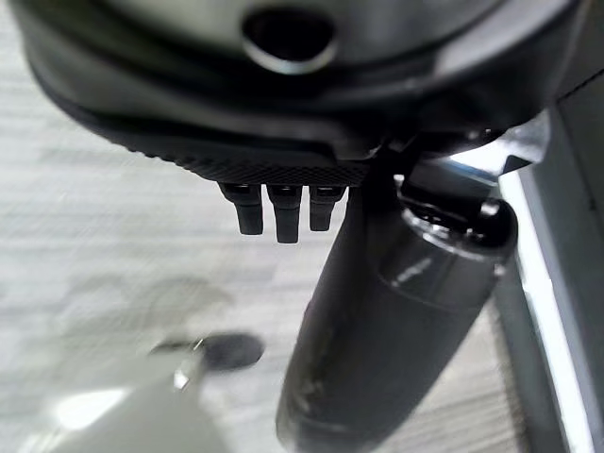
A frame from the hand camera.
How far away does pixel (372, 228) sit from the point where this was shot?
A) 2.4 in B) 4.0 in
A
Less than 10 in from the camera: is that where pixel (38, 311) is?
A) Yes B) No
B
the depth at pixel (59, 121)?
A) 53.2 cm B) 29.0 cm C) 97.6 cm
A
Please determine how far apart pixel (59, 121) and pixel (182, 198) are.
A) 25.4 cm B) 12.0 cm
A
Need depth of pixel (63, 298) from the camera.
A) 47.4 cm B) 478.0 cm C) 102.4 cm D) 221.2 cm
A
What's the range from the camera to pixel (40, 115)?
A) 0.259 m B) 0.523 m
B
